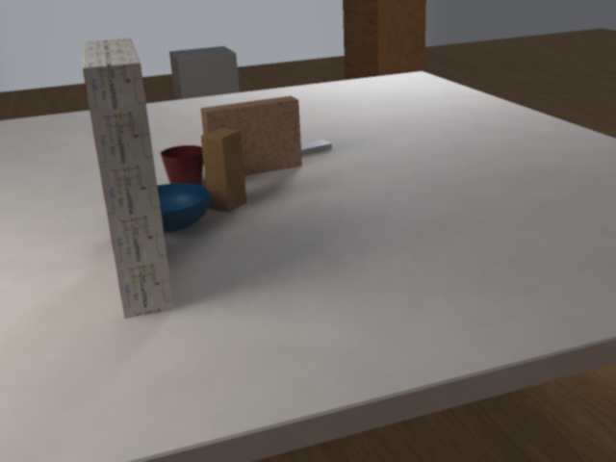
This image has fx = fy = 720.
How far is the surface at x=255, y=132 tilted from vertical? 0°
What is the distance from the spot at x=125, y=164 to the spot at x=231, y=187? 31.2 cm
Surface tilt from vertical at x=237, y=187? 0°
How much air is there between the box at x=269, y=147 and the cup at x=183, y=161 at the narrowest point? 1.2 cm
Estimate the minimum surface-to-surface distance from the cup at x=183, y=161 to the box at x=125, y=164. 18.0 cm
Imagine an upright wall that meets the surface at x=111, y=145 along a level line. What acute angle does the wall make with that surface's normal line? 90°
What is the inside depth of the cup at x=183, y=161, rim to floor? 5.4 cm
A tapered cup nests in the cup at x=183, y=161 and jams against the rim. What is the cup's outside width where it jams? 6.1 cm
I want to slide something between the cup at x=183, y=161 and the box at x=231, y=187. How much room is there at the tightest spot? 5.4 cm
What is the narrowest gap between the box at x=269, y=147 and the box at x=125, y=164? 23.9 cm
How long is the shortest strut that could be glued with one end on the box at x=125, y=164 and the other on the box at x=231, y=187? 12.6 cm
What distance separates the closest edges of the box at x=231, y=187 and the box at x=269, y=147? 8.5 cm
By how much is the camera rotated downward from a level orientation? 23°
